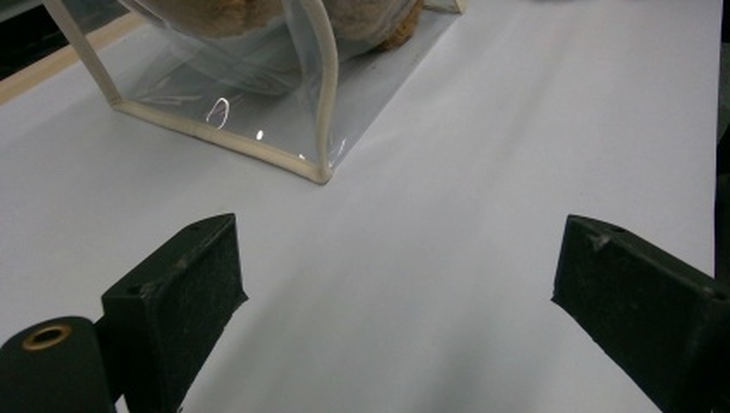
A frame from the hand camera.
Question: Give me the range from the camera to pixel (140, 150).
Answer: approximately 27.5 cm

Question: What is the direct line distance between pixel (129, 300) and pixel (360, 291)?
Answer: approximately 14.3 cm

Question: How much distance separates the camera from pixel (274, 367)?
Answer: approximately 17.5 cm

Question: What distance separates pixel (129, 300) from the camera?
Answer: approximately 6.0 cm

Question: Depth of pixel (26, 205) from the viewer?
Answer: approximately 24.9 cm

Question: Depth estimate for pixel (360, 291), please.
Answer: approximately 19.6 cm

